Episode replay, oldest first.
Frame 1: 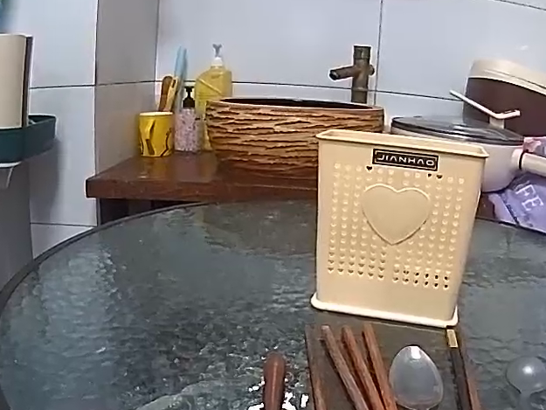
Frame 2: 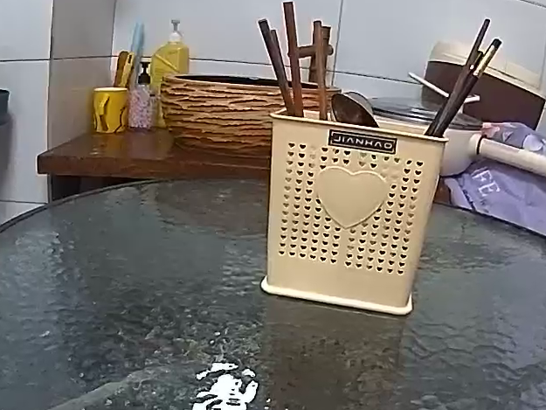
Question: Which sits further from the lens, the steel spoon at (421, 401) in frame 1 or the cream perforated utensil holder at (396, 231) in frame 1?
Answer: cream perforated utensil holder

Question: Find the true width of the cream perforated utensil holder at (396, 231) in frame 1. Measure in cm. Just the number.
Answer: 13.0

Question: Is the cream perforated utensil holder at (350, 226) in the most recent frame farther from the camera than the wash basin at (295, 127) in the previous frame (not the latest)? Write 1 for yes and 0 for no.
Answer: 0

